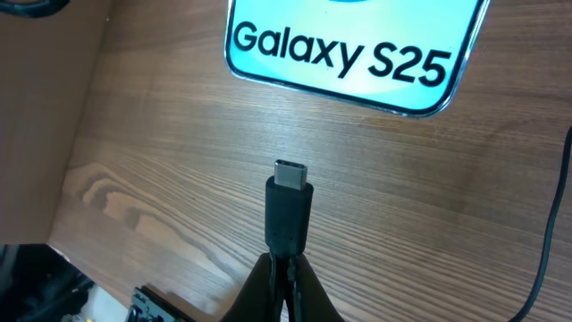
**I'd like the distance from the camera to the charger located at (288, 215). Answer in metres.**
Its depth is about 0.083 m.

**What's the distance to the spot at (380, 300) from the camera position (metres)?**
It's roughly 0.334 m from the lens.

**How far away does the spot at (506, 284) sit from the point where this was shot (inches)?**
About 11.1 in.

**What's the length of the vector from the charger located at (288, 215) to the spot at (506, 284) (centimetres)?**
Around 31.3 cm, point to point.

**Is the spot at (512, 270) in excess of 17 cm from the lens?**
Yep

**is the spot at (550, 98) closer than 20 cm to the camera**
Nope

